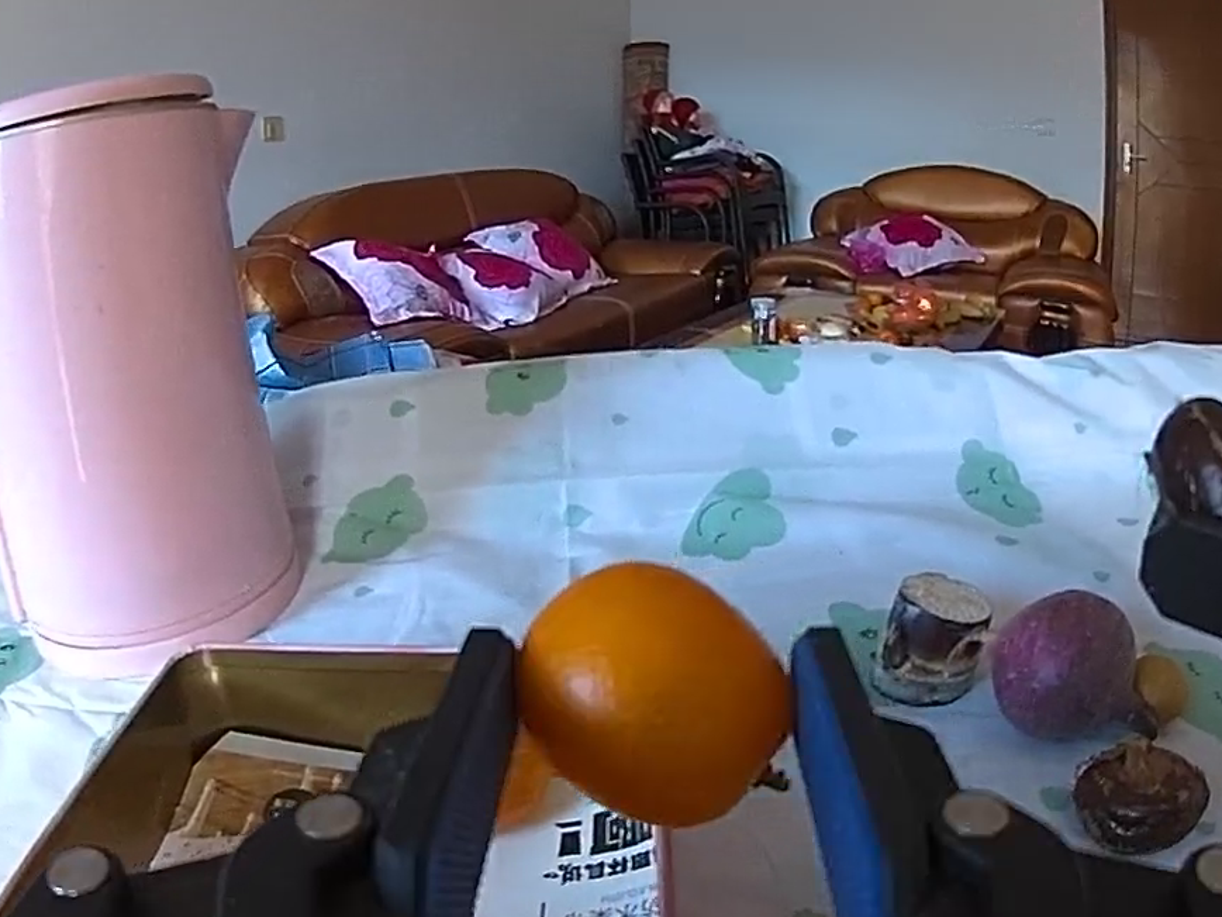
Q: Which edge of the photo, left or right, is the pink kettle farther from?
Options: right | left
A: right
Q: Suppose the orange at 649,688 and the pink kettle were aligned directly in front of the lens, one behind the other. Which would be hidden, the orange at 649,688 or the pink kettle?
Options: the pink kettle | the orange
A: the pink kettle
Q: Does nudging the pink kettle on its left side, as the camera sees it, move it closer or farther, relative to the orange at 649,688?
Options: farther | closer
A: closer
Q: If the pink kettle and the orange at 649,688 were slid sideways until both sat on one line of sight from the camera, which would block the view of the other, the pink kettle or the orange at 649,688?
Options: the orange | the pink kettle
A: the orange
